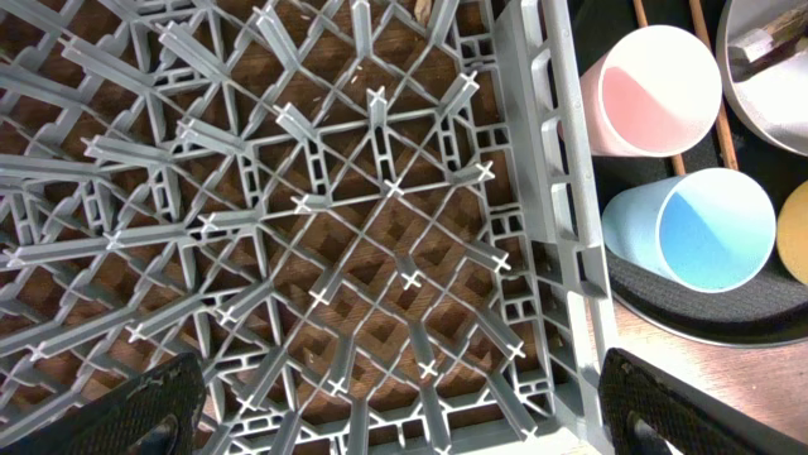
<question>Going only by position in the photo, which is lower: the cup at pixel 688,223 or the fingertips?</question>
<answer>The fingertips.</answer>
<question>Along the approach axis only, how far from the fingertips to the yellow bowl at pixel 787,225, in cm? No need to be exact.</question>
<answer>About 22 cm.</answer>
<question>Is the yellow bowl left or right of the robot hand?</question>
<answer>Right.</answer>
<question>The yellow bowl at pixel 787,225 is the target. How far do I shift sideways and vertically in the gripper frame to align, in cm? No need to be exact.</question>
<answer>31 cm right; 7 cm down.</answer>
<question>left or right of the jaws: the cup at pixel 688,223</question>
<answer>Right.</answer>
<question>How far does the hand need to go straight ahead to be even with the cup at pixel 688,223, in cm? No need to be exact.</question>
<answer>About 20 cm.</answer>
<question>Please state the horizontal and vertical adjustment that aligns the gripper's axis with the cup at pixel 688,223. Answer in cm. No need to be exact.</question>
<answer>21 cm right; 5 cm down.</answer>
